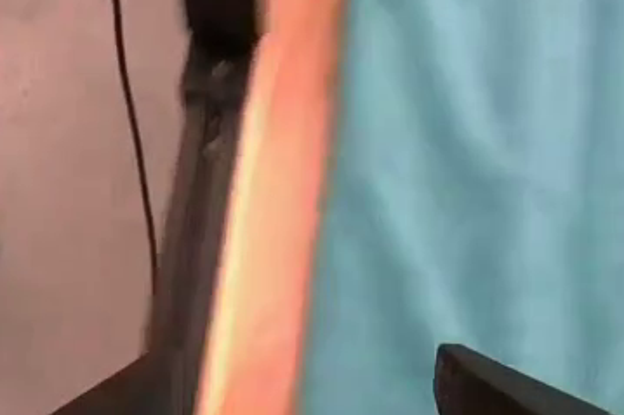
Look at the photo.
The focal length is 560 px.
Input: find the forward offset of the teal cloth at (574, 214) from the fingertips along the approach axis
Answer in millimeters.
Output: The teal cloth: 96 mm.
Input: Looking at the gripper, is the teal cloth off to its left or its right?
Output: right
